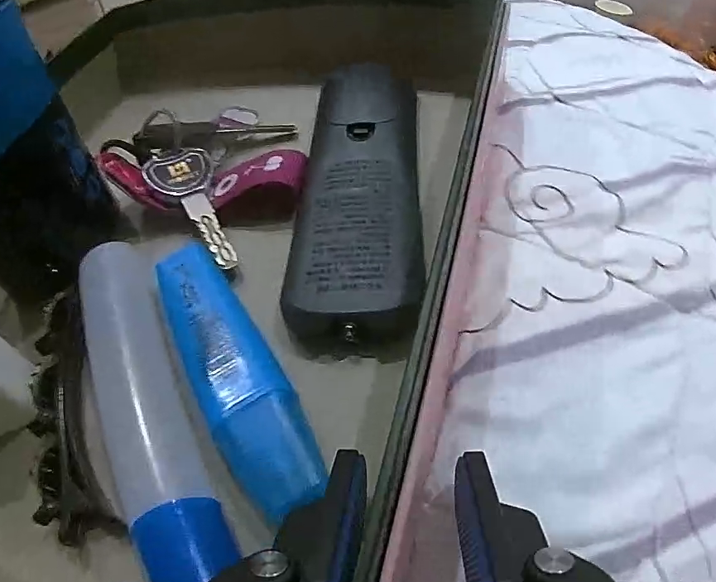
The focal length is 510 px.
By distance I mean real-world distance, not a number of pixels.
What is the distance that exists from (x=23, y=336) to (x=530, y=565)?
192mm

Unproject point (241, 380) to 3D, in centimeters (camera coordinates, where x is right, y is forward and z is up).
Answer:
(-2.9, 12.1, -2.1)

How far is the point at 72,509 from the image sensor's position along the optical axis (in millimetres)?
121

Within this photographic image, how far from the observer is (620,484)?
0.116 m

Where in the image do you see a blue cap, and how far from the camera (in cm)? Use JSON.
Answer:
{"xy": [185, 547], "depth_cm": 9.5}

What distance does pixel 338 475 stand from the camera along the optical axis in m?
0.096

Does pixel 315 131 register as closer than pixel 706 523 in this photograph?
No

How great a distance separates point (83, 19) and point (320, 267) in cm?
94.9

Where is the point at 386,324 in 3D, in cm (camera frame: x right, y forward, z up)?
(0.8, 14.1, -0.9)

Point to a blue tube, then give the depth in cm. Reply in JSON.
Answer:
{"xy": [237, 370], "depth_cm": 12.3}

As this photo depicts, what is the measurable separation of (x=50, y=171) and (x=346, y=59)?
0.154 m

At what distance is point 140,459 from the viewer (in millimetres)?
108

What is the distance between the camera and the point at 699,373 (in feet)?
0.430

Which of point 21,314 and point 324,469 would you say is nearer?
point 324,469

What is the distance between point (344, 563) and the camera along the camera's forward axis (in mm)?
77

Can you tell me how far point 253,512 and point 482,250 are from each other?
113mm

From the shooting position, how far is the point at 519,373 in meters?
0.144

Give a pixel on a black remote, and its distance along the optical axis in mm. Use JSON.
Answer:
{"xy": [357, 213], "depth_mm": 157}

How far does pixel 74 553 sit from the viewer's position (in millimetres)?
119

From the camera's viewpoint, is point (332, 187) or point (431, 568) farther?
point (332, 187)
